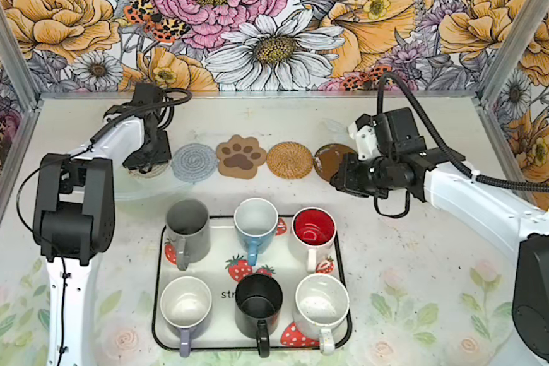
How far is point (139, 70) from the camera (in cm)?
123.7
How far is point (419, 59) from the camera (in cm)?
121.6
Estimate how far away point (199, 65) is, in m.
1.223
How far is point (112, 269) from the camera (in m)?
0.935
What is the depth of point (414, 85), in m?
1.289
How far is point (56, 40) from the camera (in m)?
1.164
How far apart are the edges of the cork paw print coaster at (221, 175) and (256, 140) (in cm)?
12.3
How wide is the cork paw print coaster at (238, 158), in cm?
12.2
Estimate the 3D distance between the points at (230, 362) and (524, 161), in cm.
82.4
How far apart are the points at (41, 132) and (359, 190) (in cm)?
78.5
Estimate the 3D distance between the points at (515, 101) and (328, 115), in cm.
45.2
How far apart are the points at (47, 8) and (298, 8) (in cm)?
57.6
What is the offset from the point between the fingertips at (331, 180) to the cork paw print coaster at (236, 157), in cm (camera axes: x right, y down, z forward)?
-18.5, -3.8, 18.6
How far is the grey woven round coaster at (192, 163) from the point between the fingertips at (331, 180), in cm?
33.5
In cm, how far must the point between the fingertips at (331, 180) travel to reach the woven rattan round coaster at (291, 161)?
19.2
